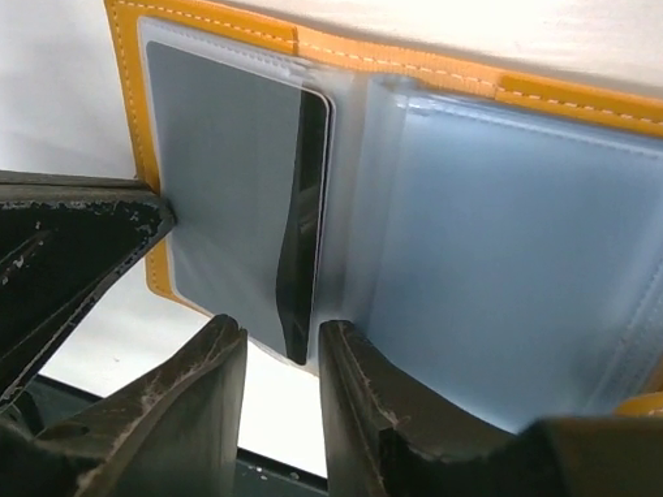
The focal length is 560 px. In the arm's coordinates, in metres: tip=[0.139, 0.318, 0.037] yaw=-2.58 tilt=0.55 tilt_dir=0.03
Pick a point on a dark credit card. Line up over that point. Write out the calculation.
Dark credit card: at (305, 249)
Going straight down, the gripper lands at: (303, 300)
Error right in the picture: about 0.000 m
Error up in the picture: about 0.017 m
Picture right, in the arm's axes = (cos(yaw), sin(yaw)) = (cos(-2.58), sin(-2.58)) = (-0.846, -0.533)
Picture up, in the arm's axes = (-sin(yaw), cos(yaw)) = (0.533, -0.846)
Move = error right * picture right + error up * picture up = 0.000 * (-0.846, -0.533) + 0.017 * (0.533, -0.846) = (0.009, -0.014) m
Goal = tip + move = (0.139, 0.318) + (0.009, -0.014) = (0.148, 0.304) m
Distance to move = sqrt(0.009^2 + (-0.014)^2) = 0.017 m
Lined up to begin with (within 0.02 m)? 0.017 < 0.02, so yes
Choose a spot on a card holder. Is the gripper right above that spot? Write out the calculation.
Card holder: at (550, 94)
Going straight down, the gripper lands at: (303, 300)
Error right in the picture: about 0.048 m
Error up in the picture: about 0.065 m
Picture right, in the arm's axes = (cos(yaw), sin(yaw)) = (cos(-2.58), sin(-2.58)) = (-0.846, -0.533)
Picture up, in the arm's axes = (-sin(yaw), cos(yaw)) = (0.533, -0.846)
Move = error right * picture right + error up * picture up = 0.048 * (-0.846, -0.533) + 0.065 * (0.533, -0.846) = (-0.006, -0.081) m
Goal = tip + move = (0.139, 0.318) + (-0.006, -0.081) = (0.133, 0.237) m
Distance to move = sqrt((-0.006)^2 + (-0.081)^2) = 0.081 m
Lined up (within 0.02 m)? 0.081 >= 0.02, so no
